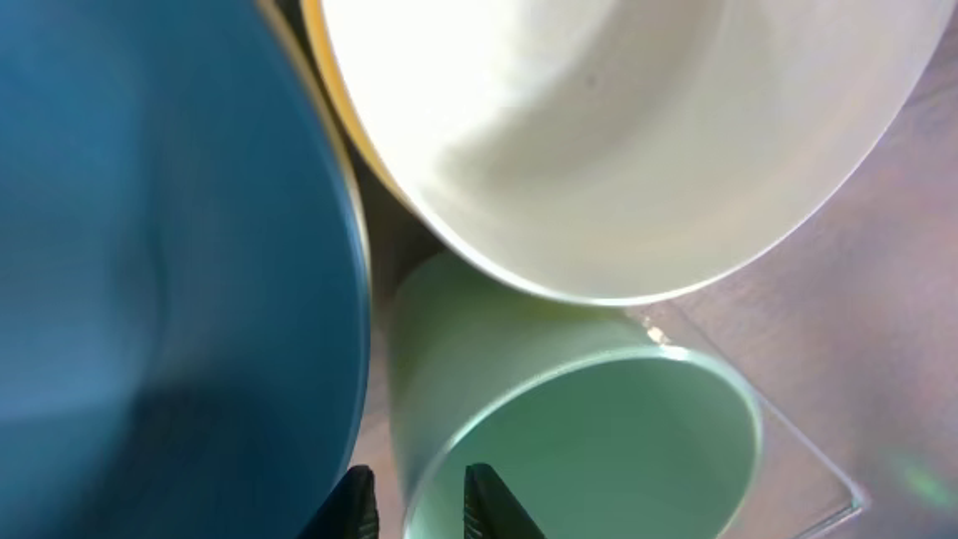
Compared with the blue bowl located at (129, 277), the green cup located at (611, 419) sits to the right in the photo.
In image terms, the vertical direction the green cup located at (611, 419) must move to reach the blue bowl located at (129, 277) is up.
